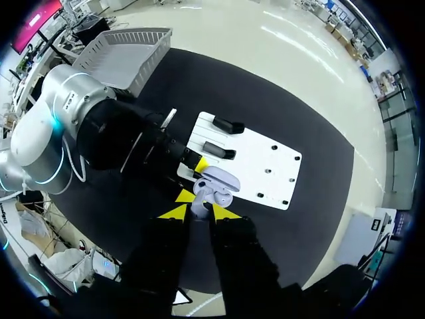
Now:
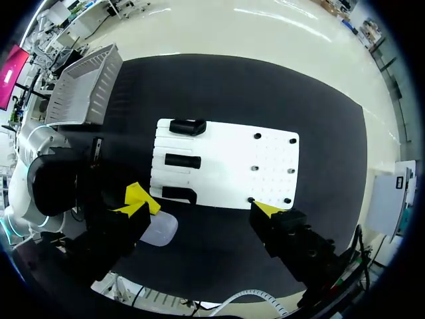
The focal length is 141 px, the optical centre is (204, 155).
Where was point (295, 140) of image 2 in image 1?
[299, 158]
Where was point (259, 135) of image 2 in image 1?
[276, 147]
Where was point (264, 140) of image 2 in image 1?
[278, 152]
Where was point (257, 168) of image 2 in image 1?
[270, 171]
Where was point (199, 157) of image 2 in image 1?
[235, 151]
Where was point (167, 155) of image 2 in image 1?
[206, 142]
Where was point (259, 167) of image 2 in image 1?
[271, 171]
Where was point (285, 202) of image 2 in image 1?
[283, 203]
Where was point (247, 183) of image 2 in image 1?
[261, 181]
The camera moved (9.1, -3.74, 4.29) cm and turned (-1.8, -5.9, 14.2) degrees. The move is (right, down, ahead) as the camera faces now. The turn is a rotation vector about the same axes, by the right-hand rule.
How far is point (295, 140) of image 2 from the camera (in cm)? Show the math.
Match in image 1: (299, 158)
Lens distortion: too large to triangulate
Depth by eye ≈ 23.9 cm
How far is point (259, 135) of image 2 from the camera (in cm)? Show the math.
Match in image 1: (276, 147)
Lens distortion: too large to triangulate
Depth by eye ≈ 24.6 cm
